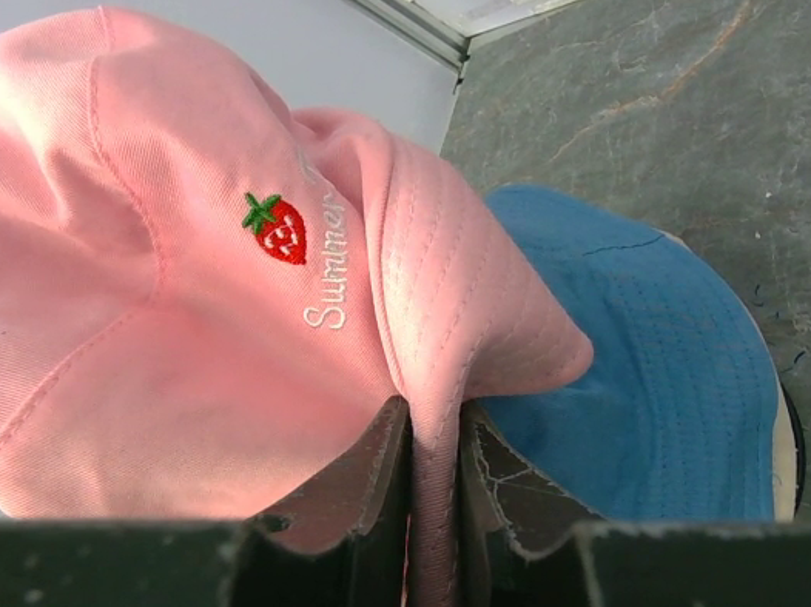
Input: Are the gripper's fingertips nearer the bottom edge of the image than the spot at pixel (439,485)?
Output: No
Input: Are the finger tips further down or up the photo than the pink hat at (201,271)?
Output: Down
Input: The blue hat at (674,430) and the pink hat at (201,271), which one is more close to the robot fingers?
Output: The pink hat
